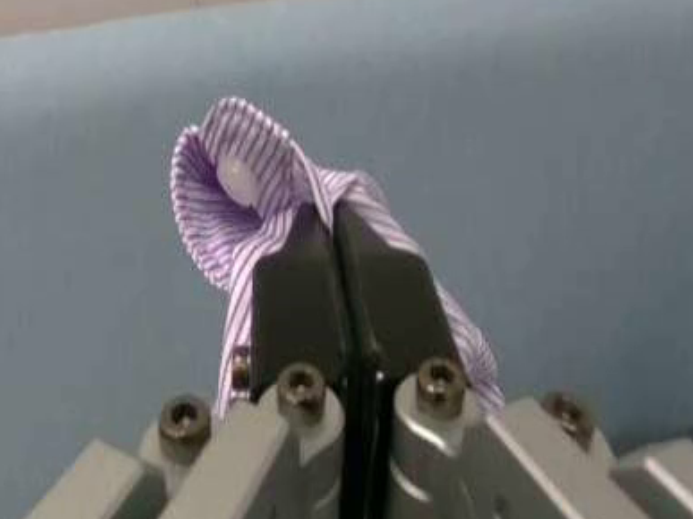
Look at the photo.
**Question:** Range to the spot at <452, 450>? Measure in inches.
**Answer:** About 3.6 in

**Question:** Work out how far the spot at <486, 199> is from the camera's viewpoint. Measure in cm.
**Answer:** About 52.7 cm

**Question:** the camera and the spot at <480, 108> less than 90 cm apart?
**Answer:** Yes

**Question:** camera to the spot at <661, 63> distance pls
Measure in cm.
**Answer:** About 54.5 cm

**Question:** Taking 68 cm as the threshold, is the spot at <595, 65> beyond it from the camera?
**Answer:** No

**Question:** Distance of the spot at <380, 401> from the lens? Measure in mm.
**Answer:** About 100 mm

